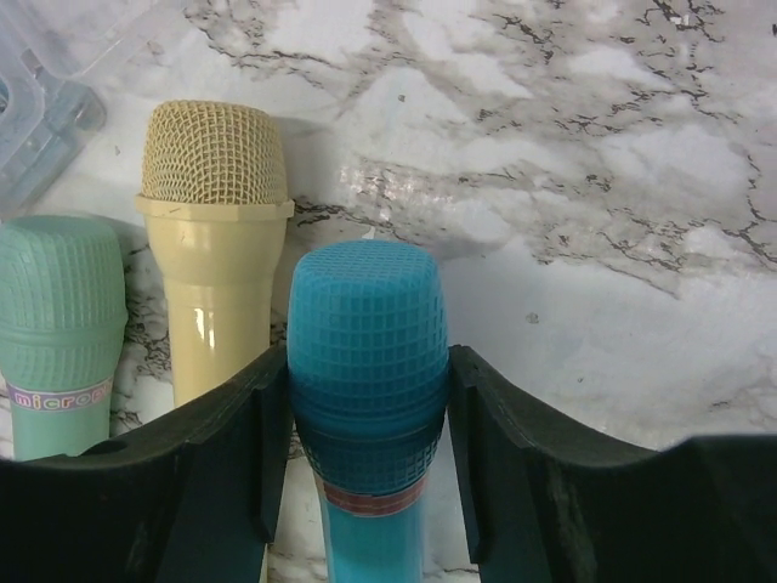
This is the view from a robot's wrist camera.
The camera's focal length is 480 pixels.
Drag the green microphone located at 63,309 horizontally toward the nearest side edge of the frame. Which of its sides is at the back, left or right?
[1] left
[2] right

[2]

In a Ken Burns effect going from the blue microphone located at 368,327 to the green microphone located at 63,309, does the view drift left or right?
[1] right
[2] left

[2]

